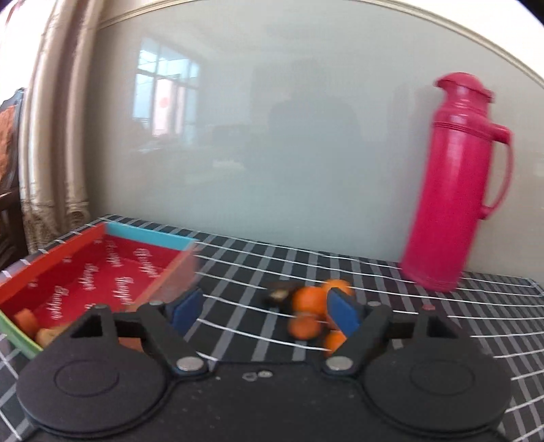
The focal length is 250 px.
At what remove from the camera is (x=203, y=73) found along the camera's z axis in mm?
440

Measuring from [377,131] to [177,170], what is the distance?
41.8cm

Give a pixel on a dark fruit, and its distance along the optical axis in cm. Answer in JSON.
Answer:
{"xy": [277, 294], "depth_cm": 29.6}

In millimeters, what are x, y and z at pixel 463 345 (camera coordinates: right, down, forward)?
(59, 34, 53)

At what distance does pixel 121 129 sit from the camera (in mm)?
510

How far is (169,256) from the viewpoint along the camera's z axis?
1.122 feet

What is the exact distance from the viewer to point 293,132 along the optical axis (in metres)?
0.449

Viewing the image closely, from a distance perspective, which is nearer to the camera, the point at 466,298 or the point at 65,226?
the point at 466,298

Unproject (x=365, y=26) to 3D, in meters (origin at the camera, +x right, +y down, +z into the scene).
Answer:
(0.194, -0.400, 0.345)

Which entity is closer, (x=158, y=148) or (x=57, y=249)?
(x=57, y=249)

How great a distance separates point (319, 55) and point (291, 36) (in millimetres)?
69

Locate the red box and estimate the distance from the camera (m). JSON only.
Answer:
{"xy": [85, 269], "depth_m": 0.303}

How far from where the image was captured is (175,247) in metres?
0.336

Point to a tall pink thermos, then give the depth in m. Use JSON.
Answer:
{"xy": [449, 184], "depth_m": 0.323}

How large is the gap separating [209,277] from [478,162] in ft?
1.505

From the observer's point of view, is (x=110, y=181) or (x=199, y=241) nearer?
(x=199, y=241)

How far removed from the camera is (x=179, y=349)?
0.202 ft

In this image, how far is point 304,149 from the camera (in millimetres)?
456

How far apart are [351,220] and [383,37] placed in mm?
384

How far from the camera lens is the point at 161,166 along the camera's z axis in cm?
52.0
